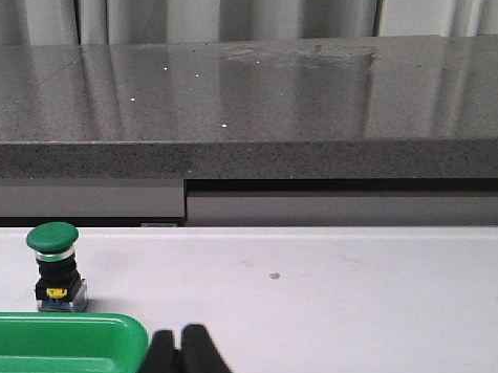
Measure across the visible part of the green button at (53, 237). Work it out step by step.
Physical span ~ 3.7 cm
Edges: (26, 237), (77, 237)
Span in pixels = 77 - 26 = 51 px
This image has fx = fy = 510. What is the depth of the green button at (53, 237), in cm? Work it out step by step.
Depth = focal length * physical span / span in pixels = 510 * 3.7 / 51 = 37.0 cm
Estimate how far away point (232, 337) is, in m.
0.389
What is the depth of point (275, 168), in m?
0.497
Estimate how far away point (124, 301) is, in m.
0.437
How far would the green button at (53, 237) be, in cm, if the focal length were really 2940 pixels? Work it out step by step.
Depth = focal length * physical span / span in pixels = 2940 * 3.7 / 51 = 213.3 cm
